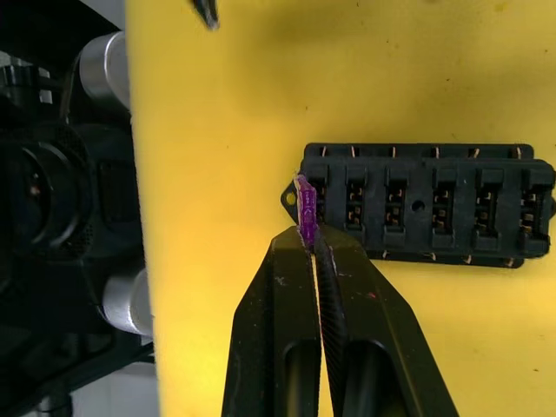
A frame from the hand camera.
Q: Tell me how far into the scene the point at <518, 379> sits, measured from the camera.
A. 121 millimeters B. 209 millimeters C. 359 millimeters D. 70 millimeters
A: A.
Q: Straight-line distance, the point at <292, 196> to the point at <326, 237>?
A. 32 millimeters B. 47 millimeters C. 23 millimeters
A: B.
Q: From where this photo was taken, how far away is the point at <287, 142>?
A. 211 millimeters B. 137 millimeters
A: B.
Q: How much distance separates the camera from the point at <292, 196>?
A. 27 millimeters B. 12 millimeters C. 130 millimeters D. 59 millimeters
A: C.
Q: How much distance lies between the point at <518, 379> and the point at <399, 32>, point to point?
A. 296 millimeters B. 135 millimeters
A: B.
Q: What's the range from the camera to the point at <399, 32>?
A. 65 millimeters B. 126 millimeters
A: B.
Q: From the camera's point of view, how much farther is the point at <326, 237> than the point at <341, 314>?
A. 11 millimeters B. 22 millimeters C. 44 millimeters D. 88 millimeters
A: B.
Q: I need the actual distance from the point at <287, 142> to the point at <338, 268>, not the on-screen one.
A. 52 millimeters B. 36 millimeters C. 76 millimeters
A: C.
